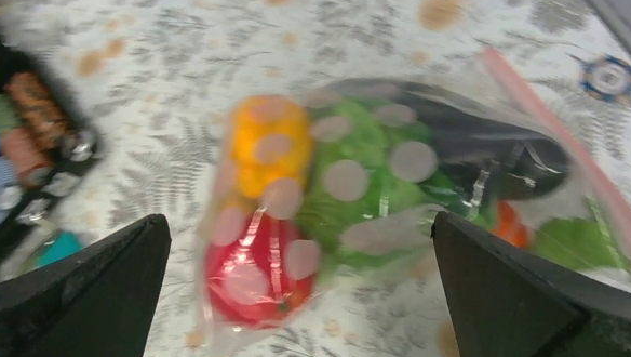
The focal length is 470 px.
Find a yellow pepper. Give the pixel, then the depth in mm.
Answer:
(270, 142), 310 mm

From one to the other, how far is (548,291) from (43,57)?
2.262 ft

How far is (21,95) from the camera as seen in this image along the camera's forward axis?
0.544 metres

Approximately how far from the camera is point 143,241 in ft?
0.414

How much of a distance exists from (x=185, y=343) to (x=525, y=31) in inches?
16.95

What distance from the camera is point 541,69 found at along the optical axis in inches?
16.34

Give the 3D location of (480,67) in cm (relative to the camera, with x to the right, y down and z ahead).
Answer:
(15.2, -10.2, 43.2)

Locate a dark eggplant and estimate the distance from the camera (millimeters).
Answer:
[479,142], 284 millimeters

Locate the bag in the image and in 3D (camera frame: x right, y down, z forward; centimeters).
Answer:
(380, 187), at (3.8, 0.5, 27.8)

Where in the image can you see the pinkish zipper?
(585, 158)

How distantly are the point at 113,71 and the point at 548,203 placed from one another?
0.502 m

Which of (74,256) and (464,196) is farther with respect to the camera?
(464,196)

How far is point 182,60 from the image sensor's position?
53.9 centimetres

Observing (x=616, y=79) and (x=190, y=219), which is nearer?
(x=616, y=79)

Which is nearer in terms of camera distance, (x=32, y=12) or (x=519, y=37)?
(x=519, y=37)

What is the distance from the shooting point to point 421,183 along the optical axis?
27.6cm

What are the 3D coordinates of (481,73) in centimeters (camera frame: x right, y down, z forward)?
(15.2, -9.7, 43.0)

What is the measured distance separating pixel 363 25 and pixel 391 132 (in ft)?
0.751

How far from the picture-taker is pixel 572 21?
0.418 meters

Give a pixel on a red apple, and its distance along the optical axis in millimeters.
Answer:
(256, 274), 284 millimeters

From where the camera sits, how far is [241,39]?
52.1 centimetres

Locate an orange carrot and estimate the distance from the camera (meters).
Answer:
(508, 222), 0.291 meters

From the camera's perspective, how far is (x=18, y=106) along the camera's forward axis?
547mm
